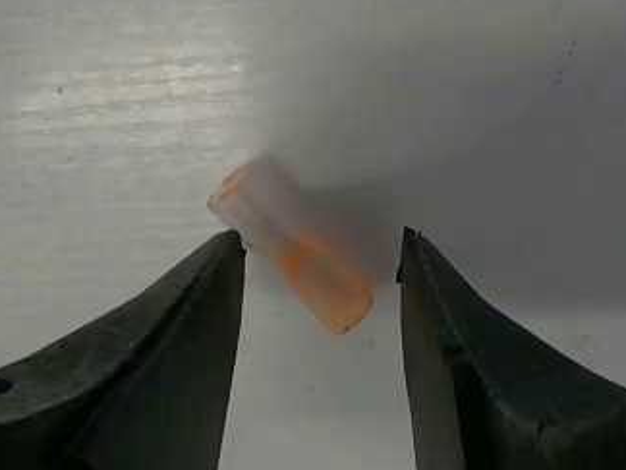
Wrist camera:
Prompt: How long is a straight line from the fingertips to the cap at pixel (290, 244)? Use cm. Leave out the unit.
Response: 1.3

